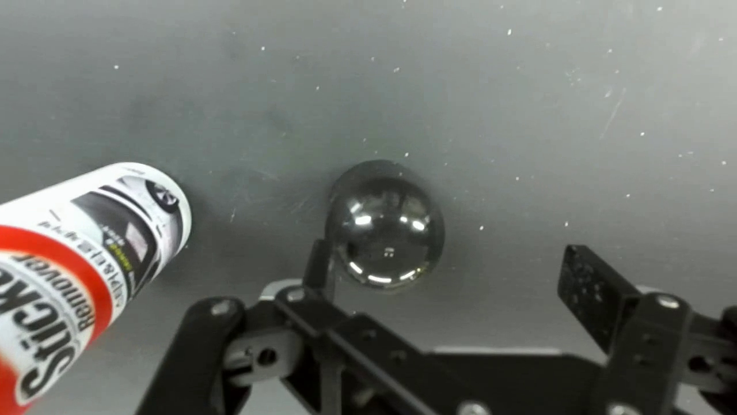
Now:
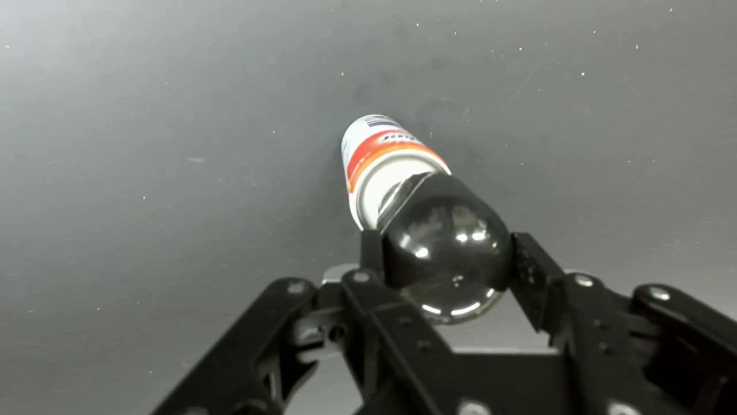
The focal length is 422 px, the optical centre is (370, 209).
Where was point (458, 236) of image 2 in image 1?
moved
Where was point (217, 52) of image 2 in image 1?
out of view
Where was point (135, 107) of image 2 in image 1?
out of view
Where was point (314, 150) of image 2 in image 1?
[34, 162]
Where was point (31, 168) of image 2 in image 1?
out of view
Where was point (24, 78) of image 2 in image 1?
out of view
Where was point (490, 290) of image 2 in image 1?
moved
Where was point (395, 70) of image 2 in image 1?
[205, 99]
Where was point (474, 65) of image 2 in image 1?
[331, 147]
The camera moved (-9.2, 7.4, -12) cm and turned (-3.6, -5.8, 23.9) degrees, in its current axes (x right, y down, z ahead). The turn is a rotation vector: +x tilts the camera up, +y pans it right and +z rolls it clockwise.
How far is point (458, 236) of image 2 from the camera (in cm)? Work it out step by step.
Same point in image 1: it moved, so can't triangulate
Depth by eye ≈ 15.1 cm
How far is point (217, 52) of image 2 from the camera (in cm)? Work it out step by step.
Same point in image 1: out of view, so can't triangulate
Depth by eye ≈ 30.4 cm
